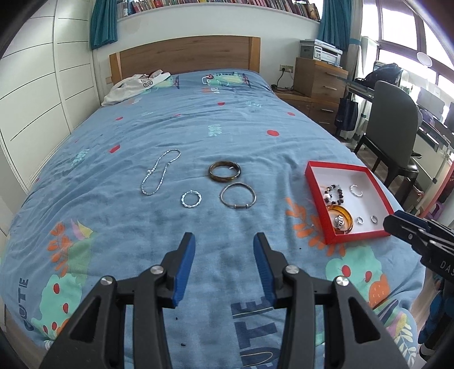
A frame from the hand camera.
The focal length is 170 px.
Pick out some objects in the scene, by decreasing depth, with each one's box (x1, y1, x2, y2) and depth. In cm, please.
wooden drawer cabinet: [309, 102, 339, 134], 155.2 cm
wooden drawer cabinet: [293, 58, 348, 104], 129.0 cm
white cloth bag: [102, 70, 170, 106], 109.6 cm
brown bangle: [209, 161, 241, 183], 42.2 cm
black beaded bracelet: [323, 184, 344, 206], 34.1 cm
red and white box: [305, 161, 394, 245], 32.3 cm
brown bangle: [326, 205, 353, 234], 31.6 cm
silver ring: [334, 215, 344, 230], 29.4 cm

